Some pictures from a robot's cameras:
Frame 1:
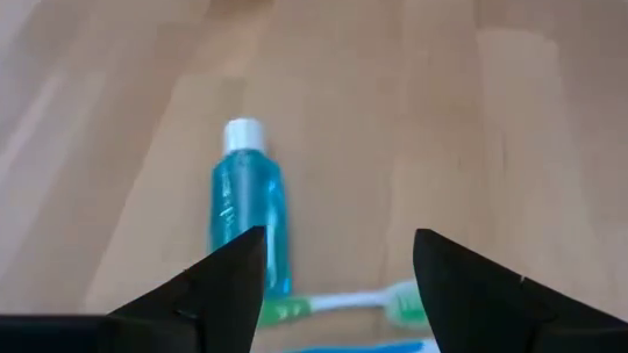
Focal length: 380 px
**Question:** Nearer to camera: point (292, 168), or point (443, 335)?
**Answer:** Point (443, 335) is closer to the camera.

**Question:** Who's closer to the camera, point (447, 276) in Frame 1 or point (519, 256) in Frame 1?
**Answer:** That would be point (447, 276) in Frame 1.

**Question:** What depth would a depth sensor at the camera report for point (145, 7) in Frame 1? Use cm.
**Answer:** It's roughly 27.8 cm from the lens.

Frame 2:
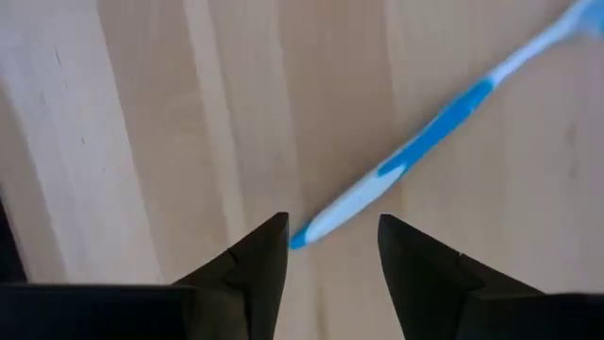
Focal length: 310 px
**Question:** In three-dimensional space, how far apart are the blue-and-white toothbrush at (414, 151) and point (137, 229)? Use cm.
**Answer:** approx 15.9 cm

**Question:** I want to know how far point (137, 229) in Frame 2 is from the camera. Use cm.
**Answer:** I'd estimate 17.8 cm.

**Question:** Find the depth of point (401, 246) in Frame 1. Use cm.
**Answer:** Somewhere near 18.0 cm.

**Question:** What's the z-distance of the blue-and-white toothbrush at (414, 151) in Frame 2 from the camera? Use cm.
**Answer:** Looks like 14.0 cm.

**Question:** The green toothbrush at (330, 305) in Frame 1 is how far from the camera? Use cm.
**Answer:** The depth is 16.8 cm.

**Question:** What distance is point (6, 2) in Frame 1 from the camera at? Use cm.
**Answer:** Estimated at 29.1 cm.

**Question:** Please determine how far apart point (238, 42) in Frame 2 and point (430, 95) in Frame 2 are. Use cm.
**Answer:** Roughly 9.4 cm in a straight line.

